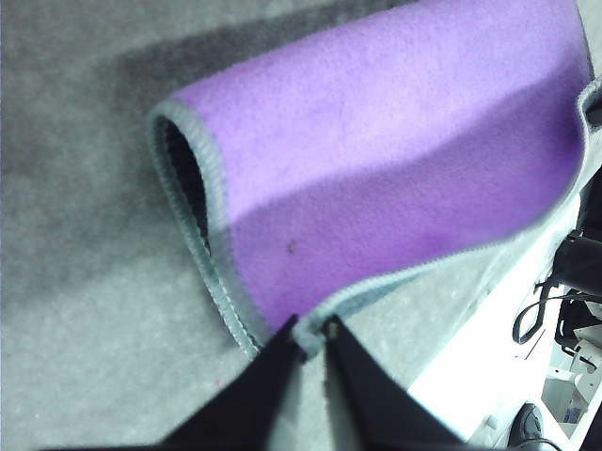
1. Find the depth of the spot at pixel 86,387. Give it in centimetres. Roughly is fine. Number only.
14
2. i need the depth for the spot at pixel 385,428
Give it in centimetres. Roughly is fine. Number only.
7
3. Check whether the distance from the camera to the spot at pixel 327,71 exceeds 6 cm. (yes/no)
yes
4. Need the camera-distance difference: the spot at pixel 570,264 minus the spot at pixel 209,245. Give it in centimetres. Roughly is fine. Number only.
35
